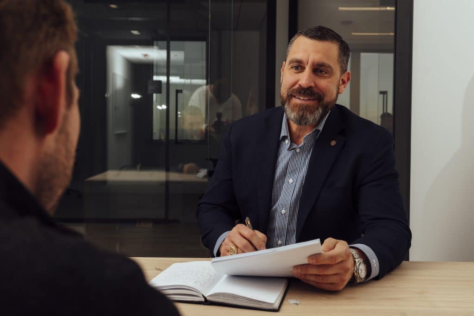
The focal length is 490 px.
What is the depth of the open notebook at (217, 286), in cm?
121.5
